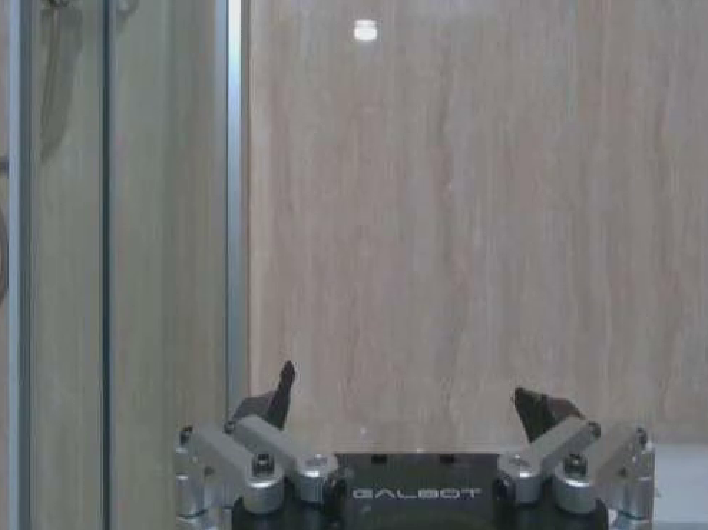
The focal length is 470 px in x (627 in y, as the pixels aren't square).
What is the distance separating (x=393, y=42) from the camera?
806 mm

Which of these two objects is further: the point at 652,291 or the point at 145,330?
the point at 652,291

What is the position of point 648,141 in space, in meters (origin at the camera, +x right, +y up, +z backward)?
(0.531, 0.168, -0.793)

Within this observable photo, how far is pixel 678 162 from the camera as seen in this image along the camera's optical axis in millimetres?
790

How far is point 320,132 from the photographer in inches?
31.46

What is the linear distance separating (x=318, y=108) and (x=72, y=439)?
544mm

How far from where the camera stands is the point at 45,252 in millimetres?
361

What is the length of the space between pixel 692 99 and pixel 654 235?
20.3 cm

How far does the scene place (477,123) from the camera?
79.7 cm

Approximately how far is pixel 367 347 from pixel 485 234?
249 millimetres

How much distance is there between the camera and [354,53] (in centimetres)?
80.6

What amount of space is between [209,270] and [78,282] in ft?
1.056

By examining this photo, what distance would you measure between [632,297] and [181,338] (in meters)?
0.735

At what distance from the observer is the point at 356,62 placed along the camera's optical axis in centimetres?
80.6

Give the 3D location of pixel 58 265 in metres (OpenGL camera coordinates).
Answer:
(-0.228, 0.000, -0.371)

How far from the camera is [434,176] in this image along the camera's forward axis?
79.3 cm

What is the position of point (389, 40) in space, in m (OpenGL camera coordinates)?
(0.061, 0.296, -0.807)

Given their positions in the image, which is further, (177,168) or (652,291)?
(652,291)

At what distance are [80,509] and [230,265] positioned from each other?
1.276ft

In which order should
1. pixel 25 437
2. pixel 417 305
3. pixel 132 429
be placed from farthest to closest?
pixel 417 305
pixel 132 429
pixel 25 437

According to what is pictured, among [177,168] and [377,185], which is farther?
[377,185]

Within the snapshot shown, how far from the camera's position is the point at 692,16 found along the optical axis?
79.1cm

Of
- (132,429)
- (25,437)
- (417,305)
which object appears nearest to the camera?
(25,437)
